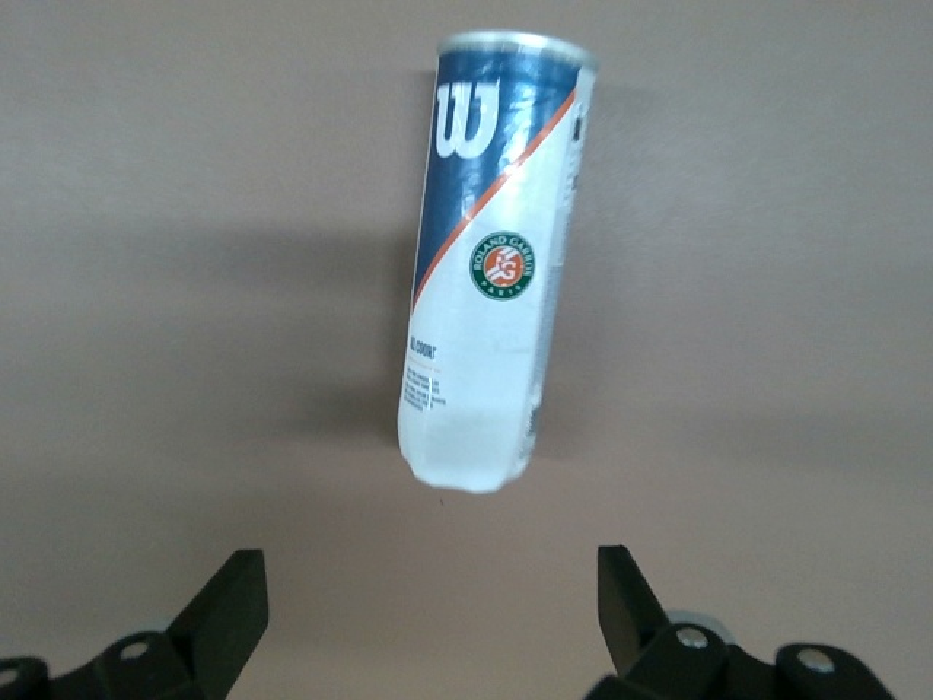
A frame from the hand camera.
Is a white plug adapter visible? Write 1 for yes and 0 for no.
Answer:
0
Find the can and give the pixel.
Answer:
(489, 277)
